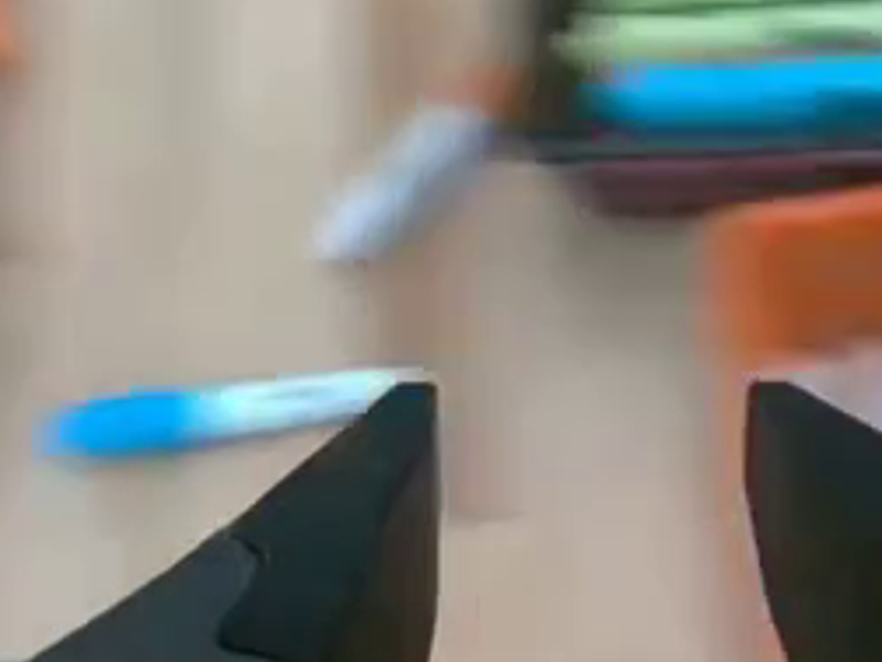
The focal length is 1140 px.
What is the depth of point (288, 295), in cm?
28.7
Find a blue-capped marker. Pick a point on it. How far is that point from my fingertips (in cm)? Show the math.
Where the fingertips would meet: pixel (593, 415), depth ≈ 10.9 cm
Blue-capped marker: pixel (155, 422), depth ≈ 26.5 cm
Ahead = object depth − fingertip depth = 26.5 − 10.9 = 15.6 cm
Right of the fingertips ≈ -8.7 cm
Down from the fingertips ≈ 2.8 cm
Distance = √(ahead² + right² + down²) = √(15.6² + (-8.7)² + 2.8²) = 18.1 cm
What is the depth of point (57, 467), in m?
0.275
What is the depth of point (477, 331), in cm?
27.5
